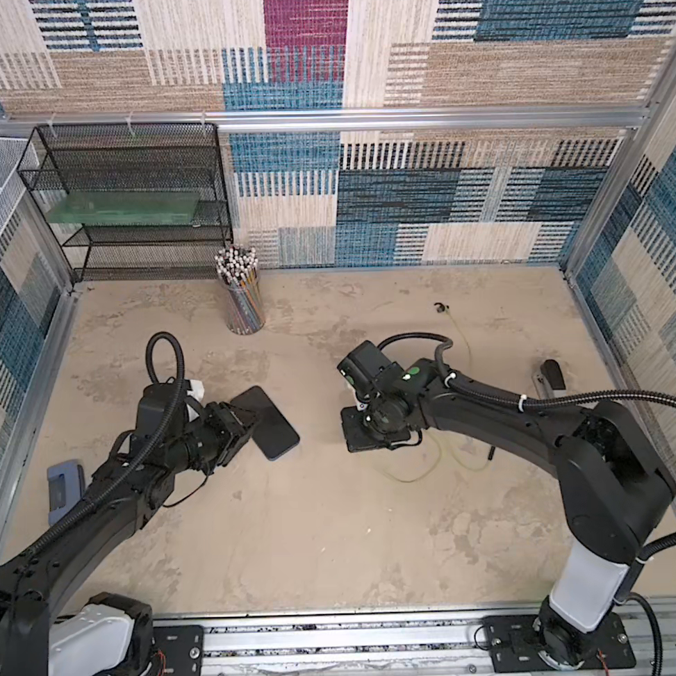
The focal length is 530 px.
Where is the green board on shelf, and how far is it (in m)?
(87, 208), 0.996 m
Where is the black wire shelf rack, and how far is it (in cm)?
(123, 200), 108.9 cm
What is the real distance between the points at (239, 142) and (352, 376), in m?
0.54
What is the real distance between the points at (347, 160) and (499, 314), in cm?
47.1
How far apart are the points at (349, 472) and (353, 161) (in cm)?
60.4
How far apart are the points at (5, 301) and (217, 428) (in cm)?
55.7
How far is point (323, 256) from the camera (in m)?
1.25
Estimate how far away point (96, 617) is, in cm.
61.4
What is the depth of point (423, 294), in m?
1.19
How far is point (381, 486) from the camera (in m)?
0.90
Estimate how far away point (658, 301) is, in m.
0.98
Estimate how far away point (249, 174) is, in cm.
107.9
